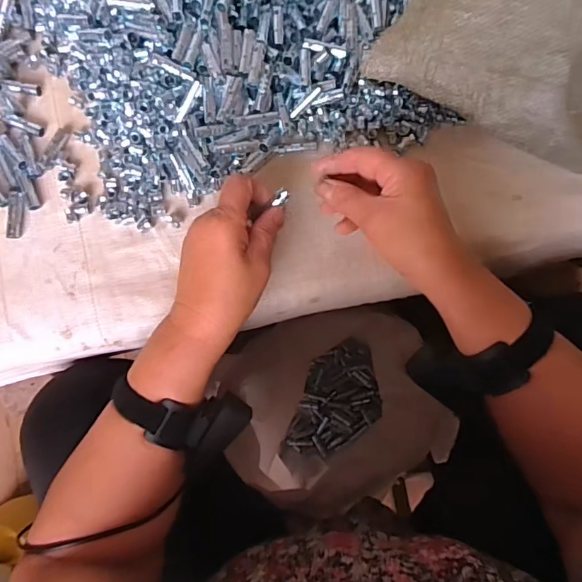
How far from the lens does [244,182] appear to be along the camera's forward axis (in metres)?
0.37

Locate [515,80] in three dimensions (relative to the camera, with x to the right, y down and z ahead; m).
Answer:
(0.189, -0.177, 0.402)

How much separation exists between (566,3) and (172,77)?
1.106 ft

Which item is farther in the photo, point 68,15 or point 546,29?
point 68,15

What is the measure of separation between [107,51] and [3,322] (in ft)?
0.89

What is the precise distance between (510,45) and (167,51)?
0.994 feet

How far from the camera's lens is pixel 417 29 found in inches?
16.29

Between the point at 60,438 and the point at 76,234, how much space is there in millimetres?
199

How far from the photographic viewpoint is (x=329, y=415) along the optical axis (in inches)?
35.00

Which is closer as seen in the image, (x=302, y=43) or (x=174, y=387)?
(x=174, y=387)

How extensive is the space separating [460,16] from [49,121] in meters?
0.39

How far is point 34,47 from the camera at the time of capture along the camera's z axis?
46.9cm

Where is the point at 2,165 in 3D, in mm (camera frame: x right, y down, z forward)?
(-274, -120, 453)

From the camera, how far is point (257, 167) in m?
0.46

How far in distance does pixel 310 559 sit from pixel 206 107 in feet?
1.33

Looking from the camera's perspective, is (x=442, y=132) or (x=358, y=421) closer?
(x=442, y=132)

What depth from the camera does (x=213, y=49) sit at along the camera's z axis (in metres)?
0.44

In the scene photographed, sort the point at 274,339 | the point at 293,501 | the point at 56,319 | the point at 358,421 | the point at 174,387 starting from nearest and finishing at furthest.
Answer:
the point at 174,387 < the point at 56,319 < the point at 293,501 < the point at 274,339 < the point at 358,421

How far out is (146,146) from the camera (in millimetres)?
448

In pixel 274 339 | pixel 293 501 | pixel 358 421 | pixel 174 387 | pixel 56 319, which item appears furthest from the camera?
pixel 358 421

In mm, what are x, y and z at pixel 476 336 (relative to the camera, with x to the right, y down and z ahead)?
(135, 33, 352)

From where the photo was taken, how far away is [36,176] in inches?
17.87

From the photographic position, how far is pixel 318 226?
457 mm
